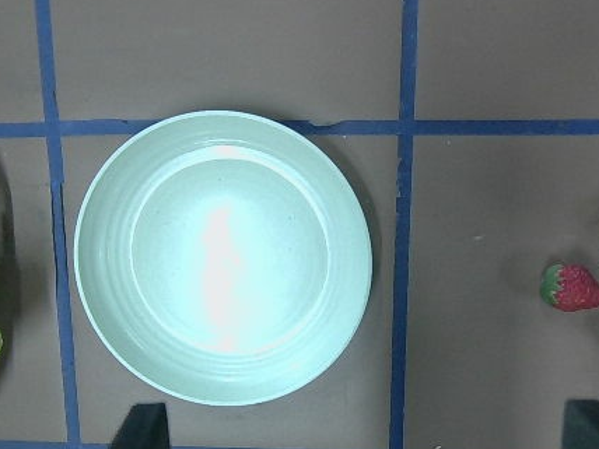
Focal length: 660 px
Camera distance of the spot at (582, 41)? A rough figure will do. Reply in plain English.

Close to 16 in.

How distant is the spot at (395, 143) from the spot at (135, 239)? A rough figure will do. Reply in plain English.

About 7 in apart.

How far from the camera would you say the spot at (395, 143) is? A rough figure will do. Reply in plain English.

It's 17 in away.

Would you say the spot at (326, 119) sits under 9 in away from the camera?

No

